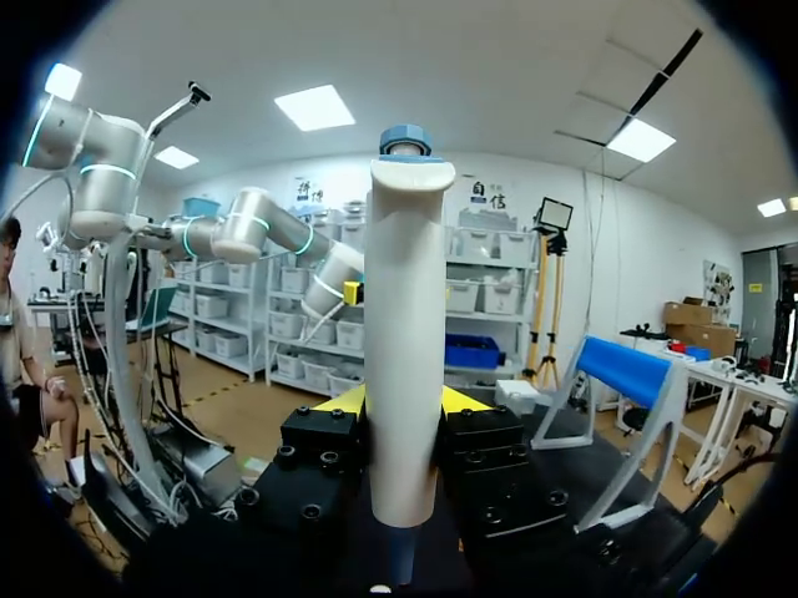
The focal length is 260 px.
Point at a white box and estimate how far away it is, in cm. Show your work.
Location: (461, 298)
Endpoints: (461, 312), (464, 281)
Span in the image = √((464 − 461)² + (312 − 281)²) = 31 px
Real span ≈ 23.5 cm
Depth = focal length × real span / span in the image = 260 × 23.5 / 31 = 197.1 cm
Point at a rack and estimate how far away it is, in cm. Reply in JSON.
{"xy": [242, 327], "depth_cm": 242.5}
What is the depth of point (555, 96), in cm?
133.6
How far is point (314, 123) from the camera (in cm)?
208.4
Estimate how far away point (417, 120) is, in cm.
205.1
